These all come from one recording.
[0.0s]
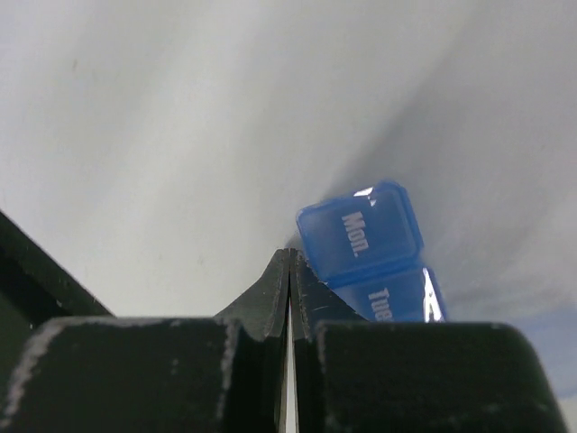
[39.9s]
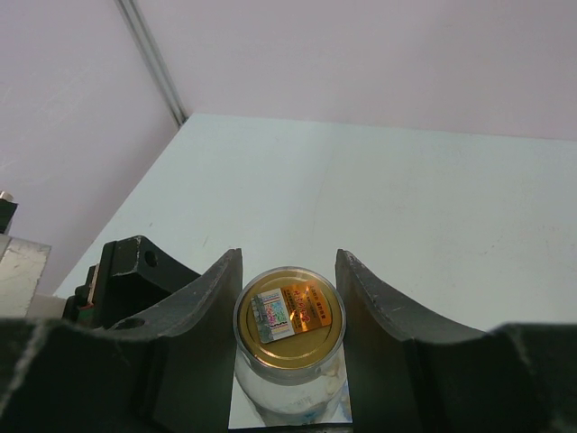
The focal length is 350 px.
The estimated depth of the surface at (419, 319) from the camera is 7.7 cm.
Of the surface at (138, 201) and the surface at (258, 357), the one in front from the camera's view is the surface at (258, 357).
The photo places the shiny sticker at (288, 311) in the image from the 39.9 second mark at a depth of 12.4 cm.
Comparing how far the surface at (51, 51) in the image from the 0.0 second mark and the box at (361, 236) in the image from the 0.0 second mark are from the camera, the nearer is the box at (361, 236) in the image from the 0.0 second mark.
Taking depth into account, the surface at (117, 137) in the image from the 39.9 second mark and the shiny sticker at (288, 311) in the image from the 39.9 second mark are 83.7 cm apart.
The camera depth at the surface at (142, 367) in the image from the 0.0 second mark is 3.1 cm.
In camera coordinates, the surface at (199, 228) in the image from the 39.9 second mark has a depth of 70.6 cm.
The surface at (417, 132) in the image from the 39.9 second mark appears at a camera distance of 77.2 cm.
